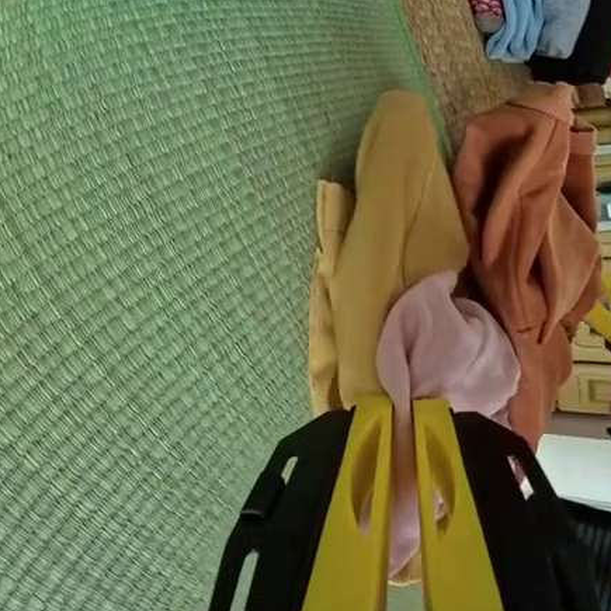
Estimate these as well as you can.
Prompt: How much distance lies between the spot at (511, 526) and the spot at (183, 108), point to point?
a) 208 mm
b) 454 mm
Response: a

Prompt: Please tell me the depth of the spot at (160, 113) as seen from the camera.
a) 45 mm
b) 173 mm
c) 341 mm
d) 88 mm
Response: b

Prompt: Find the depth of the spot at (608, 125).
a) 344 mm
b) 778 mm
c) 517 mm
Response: b

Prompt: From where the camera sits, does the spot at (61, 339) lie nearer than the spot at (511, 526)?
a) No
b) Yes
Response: a

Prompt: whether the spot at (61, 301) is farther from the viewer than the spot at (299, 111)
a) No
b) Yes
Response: a

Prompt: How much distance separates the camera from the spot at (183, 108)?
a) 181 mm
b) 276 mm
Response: a

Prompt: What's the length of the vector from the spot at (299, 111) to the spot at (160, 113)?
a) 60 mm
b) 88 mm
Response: b

